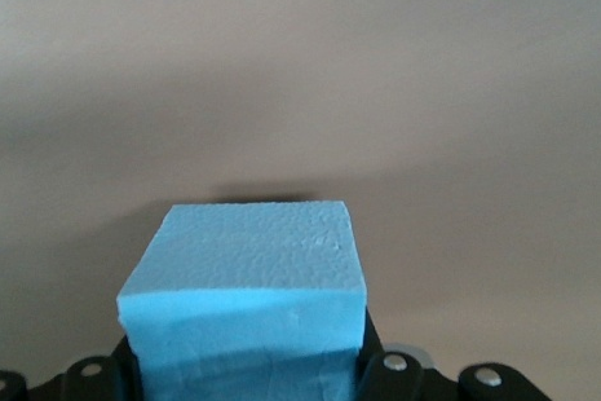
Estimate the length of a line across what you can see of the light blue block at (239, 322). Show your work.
Real size: about 5.8 cm
Edge pixels: (122, 322), (363, 322)
Size in the image = 363 - 122 = 241 px
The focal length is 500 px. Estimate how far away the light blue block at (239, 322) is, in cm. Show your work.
Depth = focal length * real size / size in the image = 500 * 5.8 / 241 = 12.0 cm
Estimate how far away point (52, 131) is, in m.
0.18
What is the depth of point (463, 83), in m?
0.18
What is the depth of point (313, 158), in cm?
18.8
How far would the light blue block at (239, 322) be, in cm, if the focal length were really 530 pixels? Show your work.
Depth = focal length * real size / size in the image = 530 * 5.8 / 241 = 12.8 cm
